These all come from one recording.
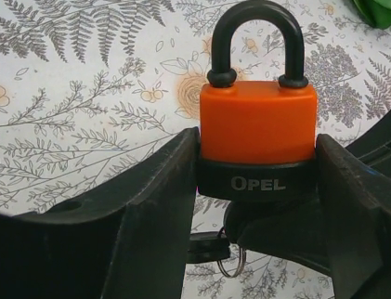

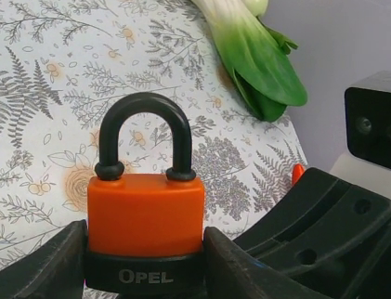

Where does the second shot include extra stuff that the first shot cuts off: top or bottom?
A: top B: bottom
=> A: top
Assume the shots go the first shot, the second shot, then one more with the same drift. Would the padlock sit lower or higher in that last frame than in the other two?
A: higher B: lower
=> B: lower
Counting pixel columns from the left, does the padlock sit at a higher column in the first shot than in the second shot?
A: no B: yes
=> B: yes
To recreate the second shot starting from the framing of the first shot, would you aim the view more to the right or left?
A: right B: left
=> A: right
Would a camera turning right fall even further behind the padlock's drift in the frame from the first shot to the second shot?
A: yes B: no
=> A: yes
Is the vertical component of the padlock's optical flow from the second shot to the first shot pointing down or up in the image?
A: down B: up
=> B: up
